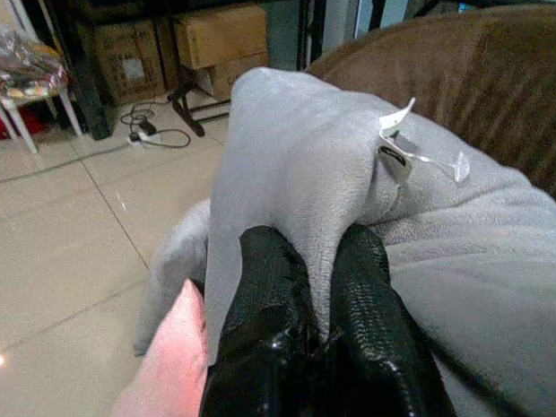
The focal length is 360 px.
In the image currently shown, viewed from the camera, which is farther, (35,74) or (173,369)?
(35,74)

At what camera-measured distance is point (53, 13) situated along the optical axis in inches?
51.93

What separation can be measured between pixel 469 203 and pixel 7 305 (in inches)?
47.64

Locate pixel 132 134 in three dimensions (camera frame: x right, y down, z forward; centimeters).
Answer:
(-63.7, -32.5, 158.9)

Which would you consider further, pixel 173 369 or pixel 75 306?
pixel 75 306

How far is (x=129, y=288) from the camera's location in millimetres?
1025

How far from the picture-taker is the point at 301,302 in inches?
2.47

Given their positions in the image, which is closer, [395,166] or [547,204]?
[395,166]

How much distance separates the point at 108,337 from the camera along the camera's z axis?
91.4 centimetres

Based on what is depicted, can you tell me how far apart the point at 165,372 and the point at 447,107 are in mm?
653

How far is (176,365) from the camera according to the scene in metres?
0.559

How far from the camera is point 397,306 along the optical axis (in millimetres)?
62

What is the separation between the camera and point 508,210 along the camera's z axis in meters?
0.100

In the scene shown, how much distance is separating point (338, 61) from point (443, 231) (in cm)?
65.6

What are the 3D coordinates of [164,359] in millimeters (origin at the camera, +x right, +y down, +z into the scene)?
(-183, 243, 585)

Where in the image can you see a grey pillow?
(298,166)

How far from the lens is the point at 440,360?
0.064m
